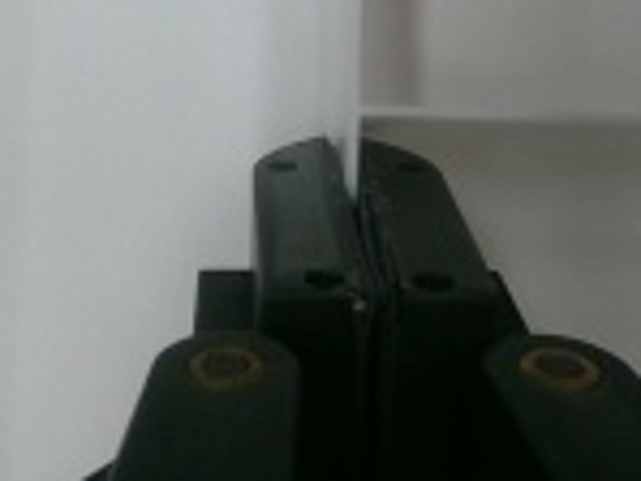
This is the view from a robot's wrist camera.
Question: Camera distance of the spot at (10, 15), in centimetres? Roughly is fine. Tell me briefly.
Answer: It's about 19 cm away.

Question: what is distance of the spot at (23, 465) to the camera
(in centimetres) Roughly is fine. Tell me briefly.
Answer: Its depth is about 19 cm.

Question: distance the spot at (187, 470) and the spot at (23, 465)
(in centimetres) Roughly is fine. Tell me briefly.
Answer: My estimate is 14 cm.

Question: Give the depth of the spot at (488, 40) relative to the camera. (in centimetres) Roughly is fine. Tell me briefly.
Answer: It's about 19 cm away.

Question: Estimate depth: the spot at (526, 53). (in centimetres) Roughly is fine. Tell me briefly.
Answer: It's about 19 cm away.

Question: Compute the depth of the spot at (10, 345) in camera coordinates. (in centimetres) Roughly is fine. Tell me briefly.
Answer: Roughly 19 cm.

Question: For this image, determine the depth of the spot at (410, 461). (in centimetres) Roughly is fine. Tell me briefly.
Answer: Roughly 8 cm.

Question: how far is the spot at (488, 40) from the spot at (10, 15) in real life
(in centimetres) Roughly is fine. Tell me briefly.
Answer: Straight line: 10 cm.

